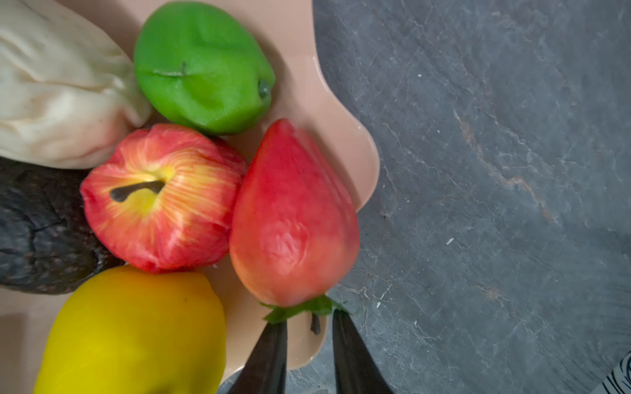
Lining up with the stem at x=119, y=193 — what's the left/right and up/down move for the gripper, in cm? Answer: Jog 7.3 cm to the left and 4.9 cm up.
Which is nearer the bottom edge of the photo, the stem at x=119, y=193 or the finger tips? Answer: The finger tips are nearer the bottom of the photo than the stem at x=119, y=193.
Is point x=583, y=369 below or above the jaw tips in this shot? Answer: In the shot, point x=583, y=369 is below the jaw tips.
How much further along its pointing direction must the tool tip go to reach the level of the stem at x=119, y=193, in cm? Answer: 1.7 cm ahead.
